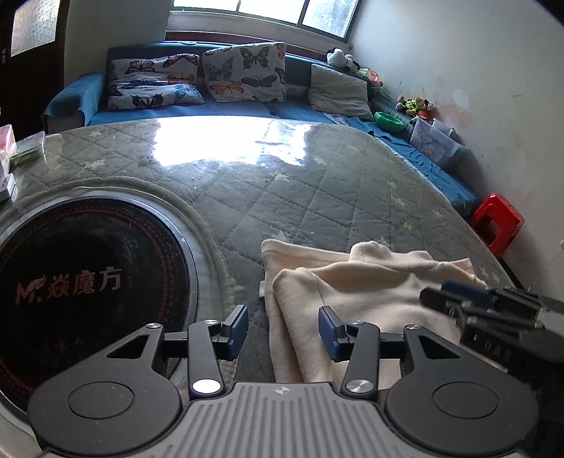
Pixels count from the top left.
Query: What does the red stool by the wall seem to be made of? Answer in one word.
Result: Plastic
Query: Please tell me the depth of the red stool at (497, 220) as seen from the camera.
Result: The red stool at (497, 220) sits about 124.7 cm away.
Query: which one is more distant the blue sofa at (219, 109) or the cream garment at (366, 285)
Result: It would be the blue sofa.
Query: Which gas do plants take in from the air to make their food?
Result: Plants take in carbon dioxide to make their food.
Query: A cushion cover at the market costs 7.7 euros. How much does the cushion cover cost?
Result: The cushion cover costs 7.7 euros.
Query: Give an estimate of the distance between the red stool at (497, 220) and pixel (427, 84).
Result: They're about 139.9 cm apart.
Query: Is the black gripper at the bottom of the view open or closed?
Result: The gripper is open, with its fingers spread apart.
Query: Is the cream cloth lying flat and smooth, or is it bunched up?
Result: The cream cloth is bunched up with loose folds.
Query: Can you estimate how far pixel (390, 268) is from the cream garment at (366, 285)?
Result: About 3.5 cm.
